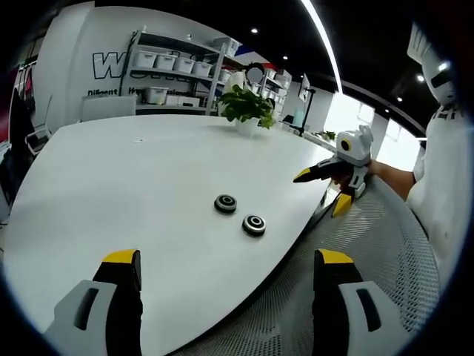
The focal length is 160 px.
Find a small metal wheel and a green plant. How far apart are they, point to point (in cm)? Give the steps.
Small metal wheel: pixel (226, 204), depth: about 29.0 cm
Green plant: pixel (246, 105), depth: about 85.8 cm
Gap across the image: about 49.6 cm
Depth gap = 85.8 - 29.0 = 56.8 cm
Straight-line distance = sqrt(gap across the image^2 + depth gap^2) = sqrt(49.6^2 + 56.8^2) = 75.4 cm
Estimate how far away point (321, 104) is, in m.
4.51
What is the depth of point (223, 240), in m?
0.24
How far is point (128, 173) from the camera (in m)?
0.32
